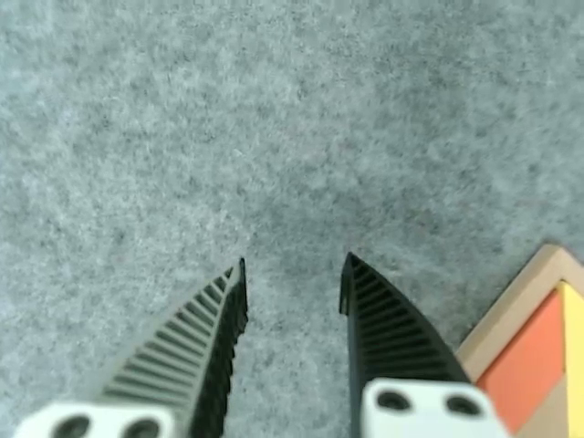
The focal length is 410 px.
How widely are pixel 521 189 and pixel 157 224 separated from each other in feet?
0.499

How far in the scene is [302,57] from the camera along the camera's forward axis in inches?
6.47

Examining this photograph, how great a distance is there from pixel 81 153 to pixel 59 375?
0.275ft

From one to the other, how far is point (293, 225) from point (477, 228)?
0.079 metres

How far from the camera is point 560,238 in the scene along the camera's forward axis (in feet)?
0.593

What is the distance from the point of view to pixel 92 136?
6.00 inches

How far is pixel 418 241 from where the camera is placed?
172mm

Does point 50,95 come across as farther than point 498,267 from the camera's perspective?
No

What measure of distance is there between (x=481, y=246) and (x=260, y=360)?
10.4 centimetres

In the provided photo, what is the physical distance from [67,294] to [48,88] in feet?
0.250

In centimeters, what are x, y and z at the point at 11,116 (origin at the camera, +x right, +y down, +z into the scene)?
(-10.1, -3.8, 14.9)

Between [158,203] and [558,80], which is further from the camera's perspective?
[558,80]

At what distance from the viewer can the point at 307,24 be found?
0.541 ft

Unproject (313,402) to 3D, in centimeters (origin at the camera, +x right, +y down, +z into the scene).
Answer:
(0.9, 7.5, 16.9)

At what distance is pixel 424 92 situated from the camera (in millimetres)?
172

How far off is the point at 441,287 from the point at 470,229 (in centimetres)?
2.8

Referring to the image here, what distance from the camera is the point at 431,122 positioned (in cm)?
17.3

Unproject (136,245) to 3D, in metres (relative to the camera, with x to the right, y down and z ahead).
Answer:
(-0.059, 0.010, 0.157)

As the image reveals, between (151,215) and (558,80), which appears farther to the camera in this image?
(558,80)

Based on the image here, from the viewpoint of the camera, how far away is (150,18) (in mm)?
157

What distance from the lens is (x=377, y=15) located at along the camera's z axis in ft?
0.553
